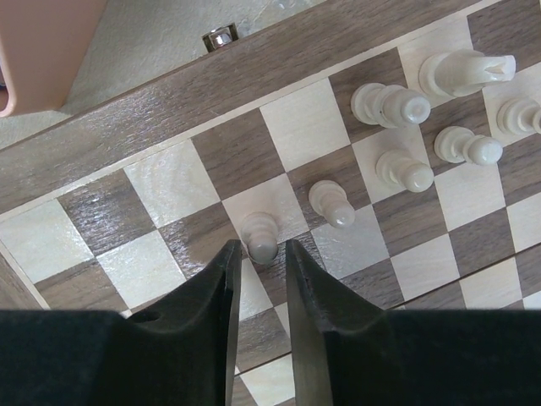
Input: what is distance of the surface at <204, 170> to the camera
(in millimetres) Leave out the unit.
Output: 154
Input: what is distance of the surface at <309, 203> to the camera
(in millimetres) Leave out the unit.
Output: 164
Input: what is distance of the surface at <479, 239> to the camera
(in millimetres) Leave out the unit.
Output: 181
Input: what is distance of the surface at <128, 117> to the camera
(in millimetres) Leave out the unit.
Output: 144
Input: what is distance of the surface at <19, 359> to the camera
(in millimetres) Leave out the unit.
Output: 31
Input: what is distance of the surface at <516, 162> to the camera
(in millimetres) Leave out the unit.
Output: 171
